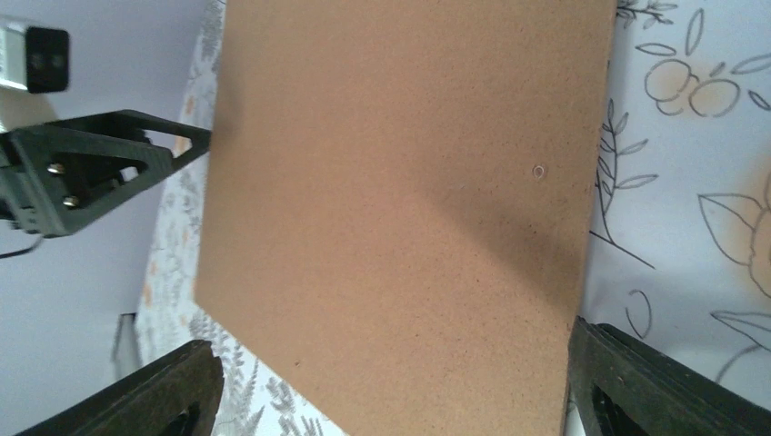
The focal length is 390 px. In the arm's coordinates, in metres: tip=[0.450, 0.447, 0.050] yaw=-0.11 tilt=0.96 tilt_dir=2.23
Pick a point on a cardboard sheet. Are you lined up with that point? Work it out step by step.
Cardboard sheet: at (395, 242)
Spot straight below the gripper: (476, 347)
Error right in the image ≈ -0.034 m
Error up in the image ≈ 0.035 m
Image right, in the arm's axes = (cos(yaw), sin(yaw)) = (cos(-0.11), sin(-0.11)) = (0.994, -0.110)
Image up, in the arm's axes = (-sin(yaw), cos(yaw)) = (0.110, 0.994)
Move = error right × image right + error up × image up = -0.034 × (0.994, -0.110) + 0.035 × (0.110, 0.994) = (-0.030, 0.039) m
New position = tip + move = (0.450, 0.447) + (-0.030, 0.039) = (0.420, 0.486) m
Distance to move = √((-0.030)² + 0.039²) = 0.049 m
Lined up (within 0.02 m)? 0.049 ≥ 0.02, so no
